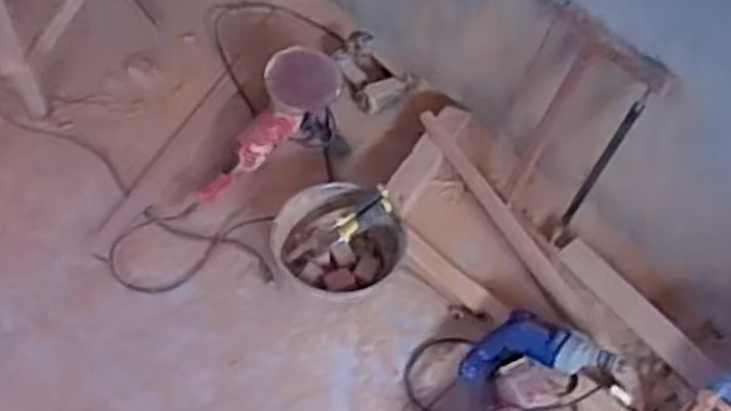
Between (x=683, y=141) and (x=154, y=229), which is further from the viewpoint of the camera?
(x=154, y=229)

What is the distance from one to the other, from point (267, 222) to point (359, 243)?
0.206 metres

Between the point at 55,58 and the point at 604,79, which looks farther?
the point at 55,58

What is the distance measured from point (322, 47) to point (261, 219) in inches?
19.22

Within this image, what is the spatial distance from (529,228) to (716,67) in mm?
514

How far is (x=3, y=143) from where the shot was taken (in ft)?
6.191

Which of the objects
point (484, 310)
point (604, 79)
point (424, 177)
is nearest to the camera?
point (604, 79)

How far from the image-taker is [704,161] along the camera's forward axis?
5.302 feet

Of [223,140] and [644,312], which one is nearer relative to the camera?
[644,312]

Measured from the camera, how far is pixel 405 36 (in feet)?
6.570

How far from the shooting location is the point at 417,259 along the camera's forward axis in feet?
5.716

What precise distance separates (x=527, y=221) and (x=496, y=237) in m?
0.080

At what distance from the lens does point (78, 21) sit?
1983 millimetres

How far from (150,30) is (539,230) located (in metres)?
1.092

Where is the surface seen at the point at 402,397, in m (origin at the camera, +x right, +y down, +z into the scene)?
(0.068, 0.358, 1.590)

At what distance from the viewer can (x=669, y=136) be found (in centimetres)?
164.7

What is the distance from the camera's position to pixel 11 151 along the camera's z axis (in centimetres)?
187.8

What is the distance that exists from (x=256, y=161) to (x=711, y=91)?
927 mm

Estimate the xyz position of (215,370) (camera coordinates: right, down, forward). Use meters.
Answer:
(-0.286, 0.314, 1.588)

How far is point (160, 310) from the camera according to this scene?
168.9cm

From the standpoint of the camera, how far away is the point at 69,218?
1800mm

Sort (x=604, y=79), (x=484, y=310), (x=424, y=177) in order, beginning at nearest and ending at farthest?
(x=604, y=79) → (x=484, y=310) → (x=424, y=177)

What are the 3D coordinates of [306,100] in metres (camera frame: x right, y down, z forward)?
(-0.137, -0.243, 1.944)
